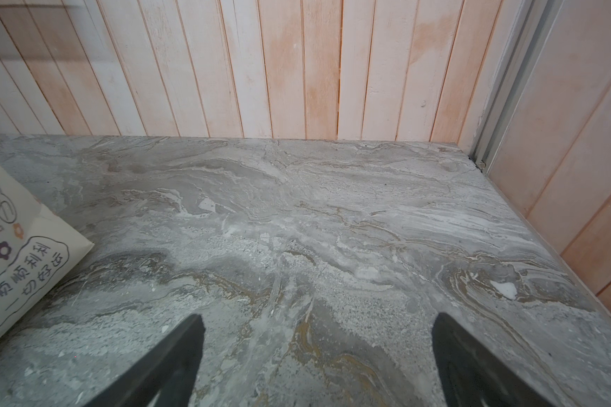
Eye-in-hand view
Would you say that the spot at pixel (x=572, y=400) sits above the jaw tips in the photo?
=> no
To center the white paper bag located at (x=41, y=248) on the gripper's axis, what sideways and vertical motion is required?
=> left by 257 millimeters, then down by 51 millimeters
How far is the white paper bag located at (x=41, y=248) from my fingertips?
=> 283 millimeters
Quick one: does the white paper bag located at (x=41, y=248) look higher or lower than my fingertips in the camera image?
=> higher
